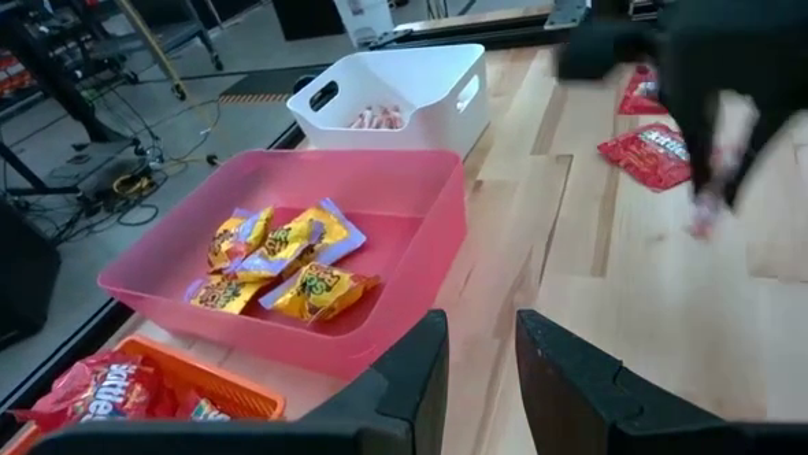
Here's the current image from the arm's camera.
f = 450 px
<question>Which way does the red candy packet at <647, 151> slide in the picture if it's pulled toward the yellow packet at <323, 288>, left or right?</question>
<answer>left</answer>
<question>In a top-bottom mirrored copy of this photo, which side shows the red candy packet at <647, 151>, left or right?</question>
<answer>right</answer>
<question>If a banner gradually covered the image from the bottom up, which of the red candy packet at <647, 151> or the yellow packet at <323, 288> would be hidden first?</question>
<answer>the yellow packet</answer>
